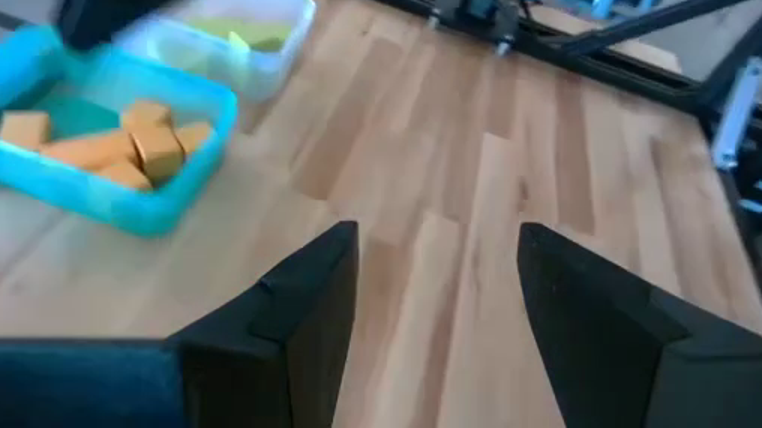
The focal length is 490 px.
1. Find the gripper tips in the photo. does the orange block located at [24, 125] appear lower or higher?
Higher.
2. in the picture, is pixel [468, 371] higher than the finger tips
Nope.
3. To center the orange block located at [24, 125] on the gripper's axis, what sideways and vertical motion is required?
30.5 cm left, 4.5 cm down.
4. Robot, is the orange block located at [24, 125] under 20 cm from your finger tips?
Nope.
